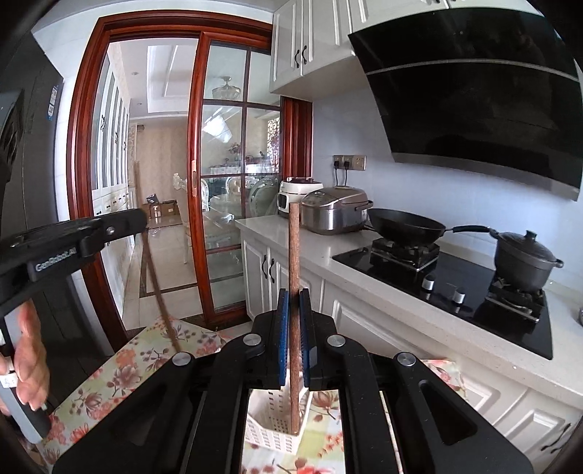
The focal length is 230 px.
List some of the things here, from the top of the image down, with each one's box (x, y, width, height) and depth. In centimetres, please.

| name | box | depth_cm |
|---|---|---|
| white rice cooker | [277, 177, 47, 40] | 129.6 |
| silver rice cooker | [300, 186, 73, 49] | 101.8 |
| black frying pan | [368, 208, 115, 38] | 64.8 |

